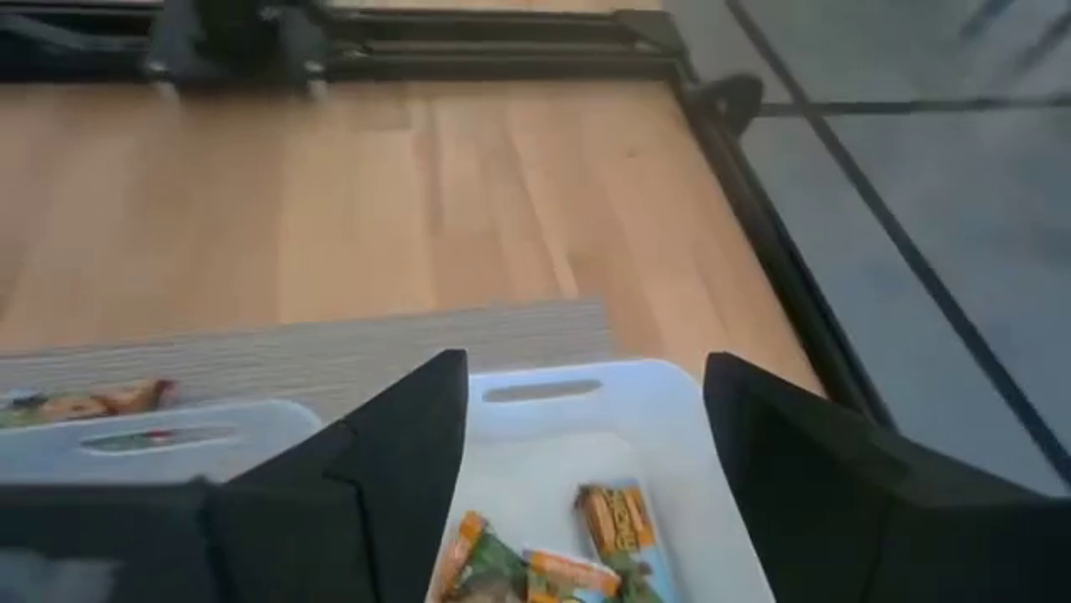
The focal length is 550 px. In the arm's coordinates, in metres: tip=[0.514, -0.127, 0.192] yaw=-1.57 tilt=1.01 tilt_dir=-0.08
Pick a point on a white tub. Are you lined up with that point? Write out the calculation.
White tub: at (670, 411)
Spot straight below the gripper: (505, 574)
Gap right in the picture: about 0.073 m
Gap up in the picture: about 0.067 m
Picture right, in the arm's axes = (cos(yaw), sin(yaw)) = (cos(-1.57), sin(-1.57)) = (0.001, -1.000)
Picture up, in the arm's axes = (-sin(yaw), cos(yaw)) = (1.000, 0.001)
Move = gap right * picture right + gap up * picture up = 0.073 * (0.001, -1.000) + 0.067 * (1.000, 0.001) = (0.067, -0.073) m
New position = tip + move = (0.514, -0.127) + (0.067, -0.073) = (0.581, -0.200) m
Distance to move = sqrt(0.067^2 + (-0.073)^2) = 0.099 m
Lined up (within 0.02 m)? 0.099 >= 0.02, so no
